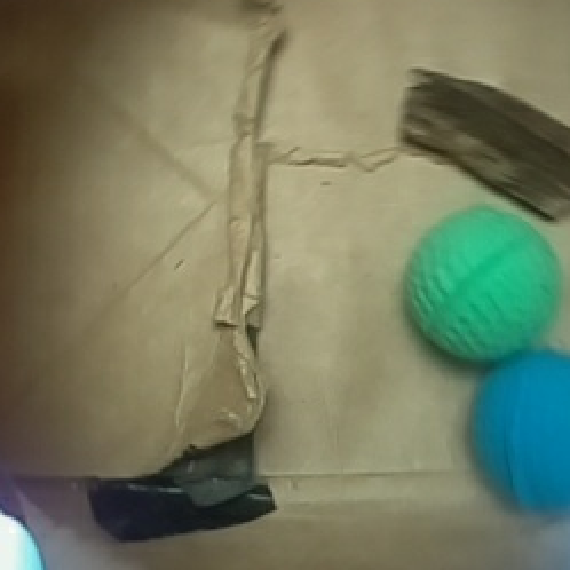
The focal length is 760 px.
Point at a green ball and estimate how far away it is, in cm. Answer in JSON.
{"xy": [484, 287], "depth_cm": 18.6}
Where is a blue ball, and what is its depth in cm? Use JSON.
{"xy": [545, 431], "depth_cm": 18.5}
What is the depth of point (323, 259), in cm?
22.1
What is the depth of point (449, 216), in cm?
20.2
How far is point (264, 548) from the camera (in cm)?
20.1
